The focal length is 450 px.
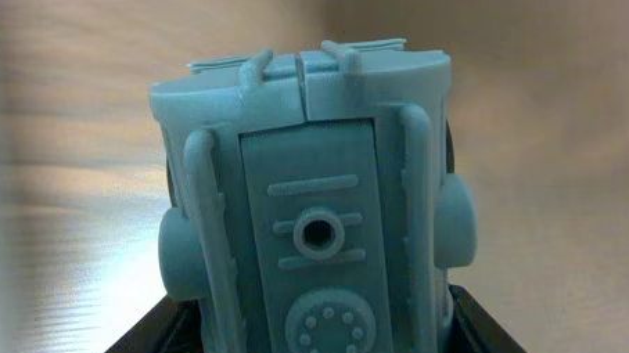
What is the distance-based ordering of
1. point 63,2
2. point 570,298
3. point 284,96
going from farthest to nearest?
1. point 570,298
2. point 63,2
3. point 284,96

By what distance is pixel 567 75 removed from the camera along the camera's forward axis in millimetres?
229

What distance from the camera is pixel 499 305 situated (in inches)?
9.55

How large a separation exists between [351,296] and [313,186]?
0.058 ft

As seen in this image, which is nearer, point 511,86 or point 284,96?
point 284,96

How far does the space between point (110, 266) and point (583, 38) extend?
27.3 cm

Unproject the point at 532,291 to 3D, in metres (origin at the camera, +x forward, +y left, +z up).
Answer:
(0.242, -0.117, -0.062)

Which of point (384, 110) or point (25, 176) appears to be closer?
point (384, 110)

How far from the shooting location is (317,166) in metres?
0.07

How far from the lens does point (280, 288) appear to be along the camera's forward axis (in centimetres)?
6.8

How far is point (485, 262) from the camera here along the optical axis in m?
0.24

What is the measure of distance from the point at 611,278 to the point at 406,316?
22.7cm

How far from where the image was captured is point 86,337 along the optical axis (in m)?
0.24

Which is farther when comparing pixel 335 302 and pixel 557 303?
pixel 557 303

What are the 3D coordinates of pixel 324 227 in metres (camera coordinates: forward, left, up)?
(0.067, -0.002, -0.008)

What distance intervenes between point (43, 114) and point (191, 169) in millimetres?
205

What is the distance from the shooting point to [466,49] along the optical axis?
22.6 centimetres

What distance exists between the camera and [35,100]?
0.23 meters

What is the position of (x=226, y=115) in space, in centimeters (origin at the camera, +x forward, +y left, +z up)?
(6.4, 1.3, 0.9)

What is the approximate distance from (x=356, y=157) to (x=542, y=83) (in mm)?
204

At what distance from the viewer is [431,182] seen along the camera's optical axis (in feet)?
0.21

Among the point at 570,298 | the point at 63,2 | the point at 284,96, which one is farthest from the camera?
the point at 570,298
